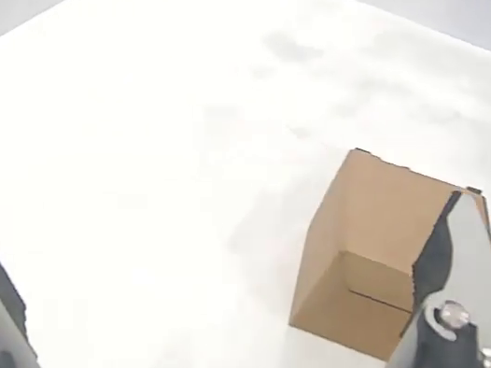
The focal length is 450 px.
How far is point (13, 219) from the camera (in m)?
0.285
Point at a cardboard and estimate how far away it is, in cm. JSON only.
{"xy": [375, 217], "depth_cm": 23.2}
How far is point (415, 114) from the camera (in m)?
0.456
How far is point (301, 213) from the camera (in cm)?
33.3
